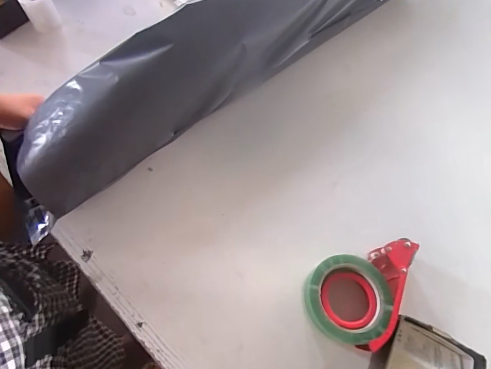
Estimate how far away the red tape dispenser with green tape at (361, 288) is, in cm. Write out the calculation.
Edge pixels: (302, 293), (404, 293)
True span ≈ 13.5 cm
Span in pixels = 404 − 302 = 102 px
Focal length ≈ 330 px
Distance from the camera = focal length × true span / span in pixels = 330 × 13.5 / 102 = 43.7 cm
